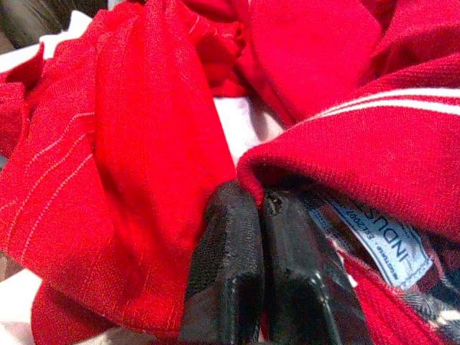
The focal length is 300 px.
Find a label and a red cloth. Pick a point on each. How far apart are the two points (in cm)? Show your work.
Label: at (392, 242), depth ≈ 8.2 cm
Red cloth: at (120, 157), depth ≈ 9.9 cm
Gap in the image plane ≈ 8.6 cm
Depth gap = 9.9 − 8.2 = 1.7 cm
Total distance = √(gap in the image plane² + depth gap²) = √(8.6² + 1.7²) = 8.8 cm
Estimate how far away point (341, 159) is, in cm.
7.6
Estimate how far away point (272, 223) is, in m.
0.076
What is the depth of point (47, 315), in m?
0.100
